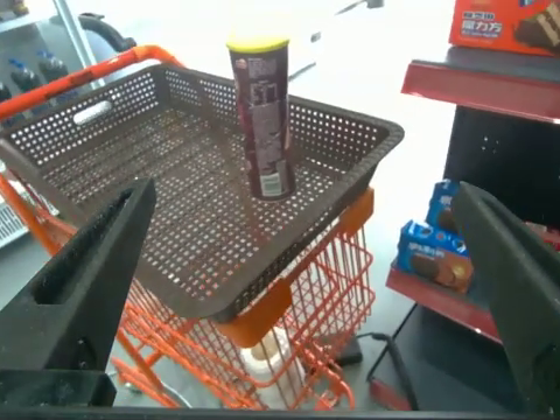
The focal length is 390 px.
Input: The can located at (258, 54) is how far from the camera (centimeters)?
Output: Approx. 37.6 cm
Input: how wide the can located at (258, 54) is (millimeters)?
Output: Approx. 55 mm
